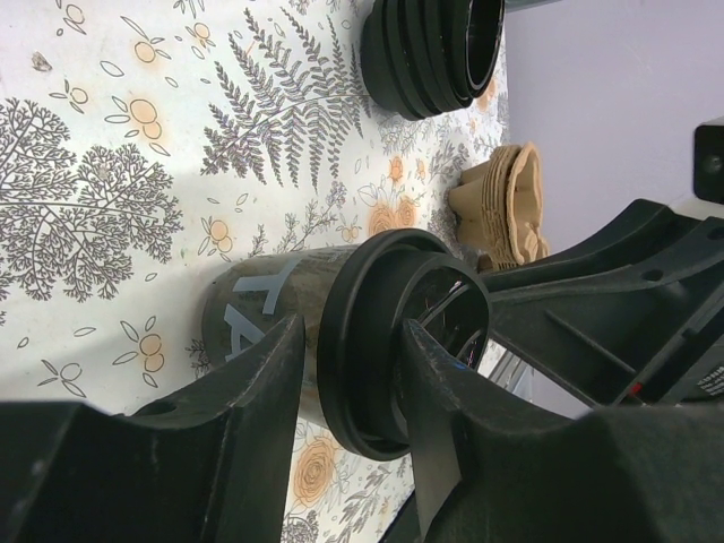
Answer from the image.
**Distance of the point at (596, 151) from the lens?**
60.3 cm

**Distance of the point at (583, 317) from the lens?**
19.9 cm

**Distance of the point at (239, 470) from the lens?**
6.7 cm

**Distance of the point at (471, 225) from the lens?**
44.0 cm

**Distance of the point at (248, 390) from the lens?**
8.4 cm

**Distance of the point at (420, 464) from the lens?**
9.8 cm

